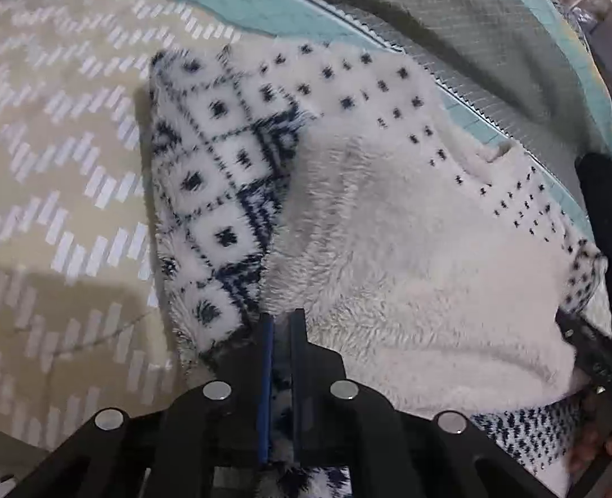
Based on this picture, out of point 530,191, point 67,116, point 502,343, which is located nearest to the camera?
point 67,116

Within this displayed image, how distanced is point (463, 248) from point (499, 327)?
50 millimetres

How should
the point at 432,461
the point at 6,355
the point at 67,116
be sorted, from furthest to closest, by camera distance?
the point at 67,116, the point at 6,355, the point at 432,461

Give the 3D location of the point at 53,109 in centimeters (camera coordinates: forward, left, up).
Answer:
(12.5, 12.1, 6.7)

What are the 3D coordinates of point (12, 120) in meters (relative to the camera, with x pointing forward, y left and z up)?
(0.112, 0.139, 0.060)

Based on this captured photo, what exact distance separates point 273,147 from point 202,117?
0.03 metres

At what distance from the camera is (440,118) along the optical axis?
0.785 feet

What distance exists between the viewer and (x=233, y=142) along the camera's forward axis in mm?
136

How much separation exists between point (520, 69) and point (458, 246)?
398mm

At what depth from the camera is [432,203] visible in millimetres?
156

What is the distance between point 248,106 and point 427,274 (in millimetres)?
109

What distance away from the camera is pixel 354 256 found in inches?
5.34

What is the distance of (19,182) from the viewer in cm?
10.8

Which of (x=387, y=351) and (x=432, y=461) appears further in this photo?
(x=387, y=351)

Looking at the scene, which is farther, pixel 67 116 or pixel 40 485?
pixel 67 116

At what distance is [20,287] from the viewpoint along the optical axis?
3.84 inches

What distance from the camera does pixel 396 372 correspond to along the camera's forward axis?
5.25 inches

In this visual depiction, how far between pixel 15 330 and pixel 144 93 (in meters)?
0.13

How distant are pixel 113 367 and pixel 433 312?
0.14 m

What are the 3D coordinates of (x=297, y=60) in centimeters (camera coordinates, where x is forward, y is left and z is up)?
(18.4, 0.3, 11.1)

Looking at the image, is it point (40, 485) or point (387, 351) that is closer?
point (40, 485)

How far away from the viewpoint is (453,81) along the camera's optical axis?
1.133 ft

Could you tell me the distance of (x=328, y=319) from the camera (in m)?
0.13
